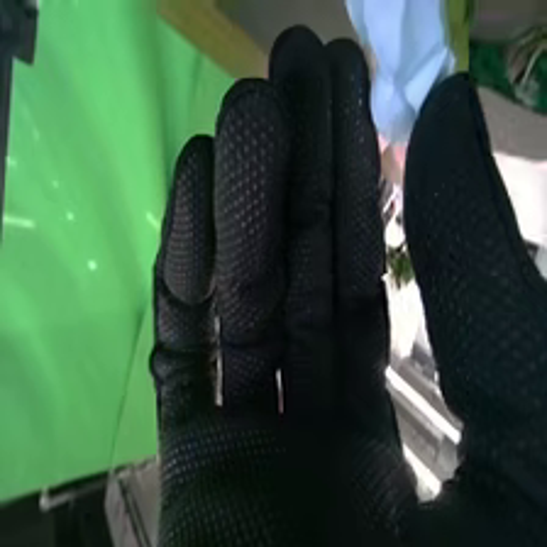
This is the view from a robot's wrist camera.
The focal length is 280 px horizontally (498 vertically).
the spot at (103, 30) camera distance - 87.7 cm.
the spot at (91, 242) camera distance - 97.5 cm.
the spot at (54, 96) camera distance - 81.6 cm.
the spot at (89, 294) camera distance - 100.2 cm.
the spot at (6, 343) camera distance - 83.2 cm.
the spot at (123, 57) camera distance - 93.8 cm.
